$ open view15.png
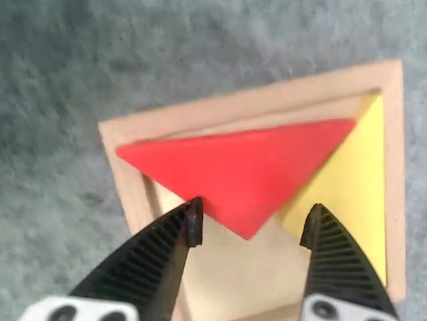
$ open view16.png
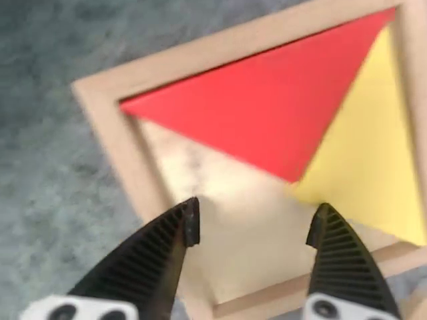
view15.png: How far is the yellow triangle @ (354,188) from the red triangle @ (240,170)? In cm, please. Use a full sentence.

As the crow flies, the yellow triangle @ (354,188) to the red triangle @ (240,170) is 5.3 cm.

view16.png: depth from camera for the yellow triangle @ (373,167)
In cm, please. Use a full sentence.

From the lens, the yellow triangle @ (373,167) is about 12.3 cm away.

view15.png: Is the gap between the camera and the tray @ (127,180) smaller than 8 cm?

No

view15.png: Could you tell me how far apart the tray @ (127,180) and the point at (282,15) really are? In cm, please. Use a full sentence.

The distance separating the tray @ (127,180) and the point at (282,15) is roughly 9.1 cm.

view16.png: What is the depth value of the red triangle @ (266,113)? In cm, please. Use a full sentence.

The depth of the red triangle @ (266,113) is 11.1 cm.

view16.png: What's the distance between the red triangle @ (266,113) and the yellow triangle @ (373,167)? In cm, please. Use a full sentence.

In the real scene, the red triangle @ (266,113) and the yellow triangle @ (373,167) are separated by 5.1 cm, point to point.

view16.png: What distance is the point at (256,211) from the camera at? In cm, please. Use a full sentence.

Looking through the camera, the point at (256,211) is about 12.8 cm away.

